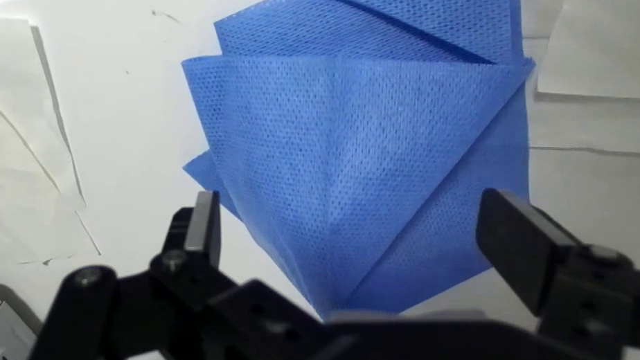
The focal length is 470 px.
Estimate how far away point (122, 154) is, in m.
0.41
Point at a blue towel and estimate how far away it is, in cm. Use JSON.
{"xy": [360, 99], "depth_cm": 29.7}
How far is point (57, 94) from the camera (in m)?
0.39
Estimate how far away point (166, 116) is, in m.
0.38
